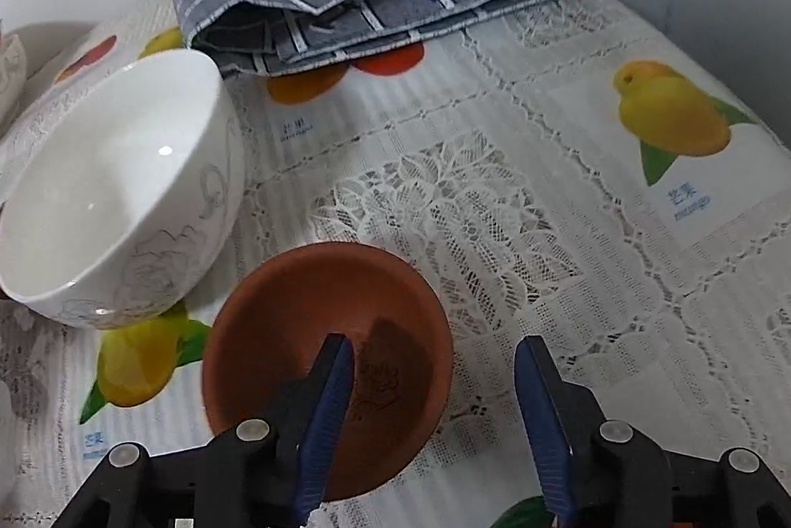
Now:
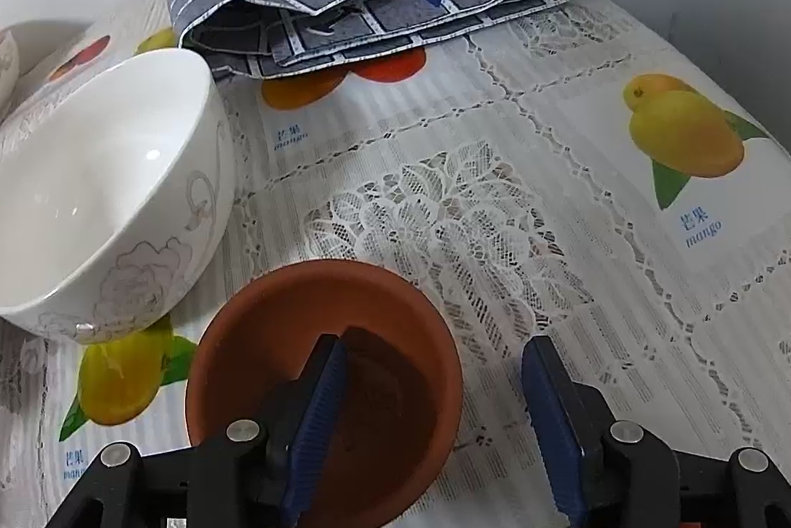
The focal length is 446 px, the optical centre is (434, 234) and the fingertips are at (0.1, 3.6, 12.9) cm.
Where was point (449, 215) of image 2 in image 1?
[444, 195]
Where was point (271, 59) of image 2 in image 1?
[276, 57]
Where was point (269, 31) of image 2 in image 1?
[273, 29]
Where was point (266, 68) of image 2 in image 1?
[271, 65]
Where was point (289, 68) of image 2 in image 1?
[294, 65]
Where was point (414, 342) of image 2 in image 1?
[411, 318]
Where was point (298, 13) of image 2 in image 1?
[301, 12]
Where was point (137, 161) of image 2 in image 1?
[150, 157]
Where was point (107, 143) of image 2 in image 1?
[120, 141]
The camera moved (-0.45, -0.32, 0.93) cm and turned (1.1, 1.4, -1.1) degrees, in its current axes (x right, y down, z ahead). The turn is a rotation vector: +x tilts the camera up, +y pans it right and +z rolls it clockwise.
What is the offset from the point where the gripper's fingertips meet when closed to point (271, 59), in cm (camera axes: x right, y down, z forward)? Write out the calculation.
Same point in image 1: (276, 57)
Lens distortion: too large to triangulate
Depth by eye ≈ 19.0 cm
Right of the camera ≈ -7.7 cm
Down from the camera ≈ -8.3 cm
Offset = (right, down, depth) − fingertips = (-7.7, -8.3, 19.0) − (0.1, 3.6, 12.9) = (-7.8, -11.9, 6.1) cm
Between the fingers? no
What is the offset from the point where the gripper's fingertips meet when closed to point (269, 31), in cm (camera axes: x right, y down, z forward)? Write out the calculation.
Same point in image 1: (273, 29)
Lens distortion: too large to triangulate
Depth by eye ≈ 19.7 cm
Right of the camera ≈ -8.3 cm
Down from the camera ≈ -10.2 cm
Offset = (right, down, depth) − fingertips = (-8.3, -10.2, 19.7) − (0.1, 3.6, 12.9) = (-8.4, -13.8, 6.8) cm
Between the fingers? no
